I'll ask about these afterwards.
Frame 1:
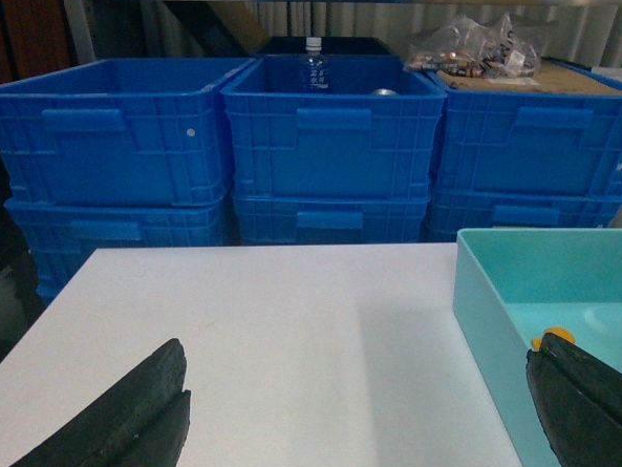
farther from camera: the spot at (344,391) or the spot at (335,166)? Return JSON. {"answer": "spot at (335,166)"}
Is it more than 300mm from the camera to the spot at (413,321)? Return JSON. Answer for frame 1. {"answer": true}
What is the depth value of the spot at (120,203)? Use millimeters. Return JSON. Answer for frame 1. {"answer_mm": 625}
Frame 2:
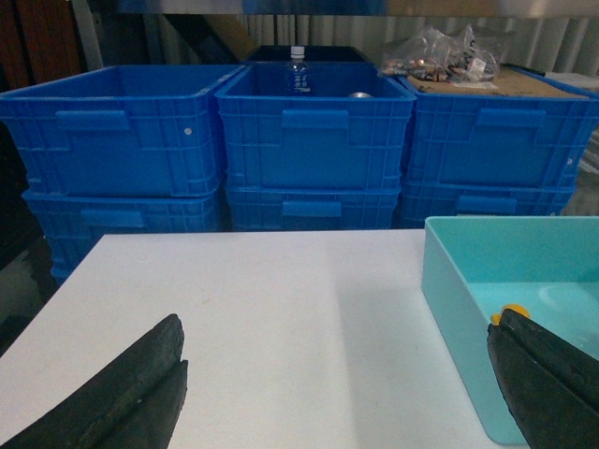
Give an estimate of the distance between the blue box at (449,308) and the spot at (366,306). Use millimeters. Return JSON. {"answer_mm": 110}
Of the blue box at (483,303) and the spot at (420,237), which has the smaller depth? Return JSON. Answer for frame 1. {"answer": "blue box at (483,303)"}
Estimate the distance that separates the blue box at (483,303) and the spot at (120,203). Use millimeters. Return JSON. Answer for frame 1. {"answer_mm": 509}
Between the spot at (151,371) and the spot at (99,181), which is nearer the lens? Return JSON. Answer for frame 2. {"answer": "spot at (151,371)"}
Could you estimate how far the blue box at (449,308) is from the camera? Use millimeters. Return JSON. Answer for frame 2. {"answer_mm": 398}
